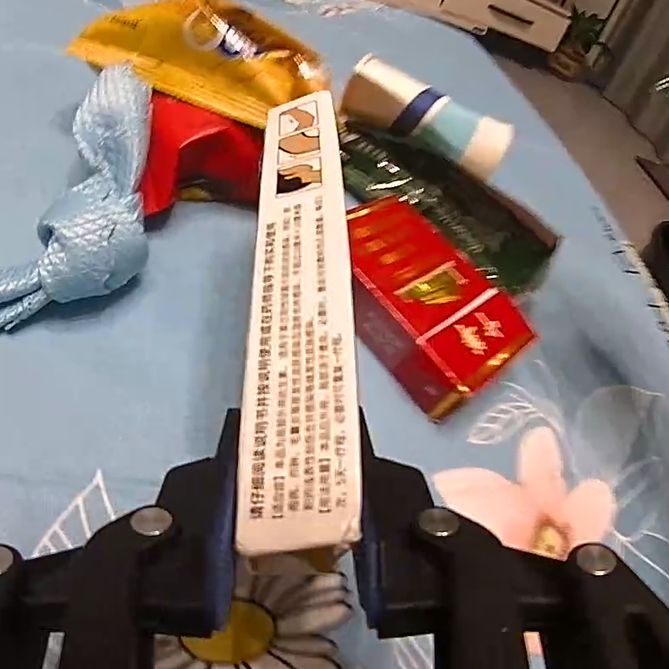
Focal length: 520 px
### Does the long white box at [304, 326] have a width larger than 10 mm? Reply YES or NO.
YES

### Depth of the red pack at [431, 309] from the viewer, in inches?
approx. 7.5 in

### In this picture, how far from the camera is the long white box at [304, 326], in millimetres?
approx. 108 mm

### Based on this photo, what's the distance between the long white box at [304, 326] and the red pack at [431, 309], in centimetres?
approx. 9.6 cm

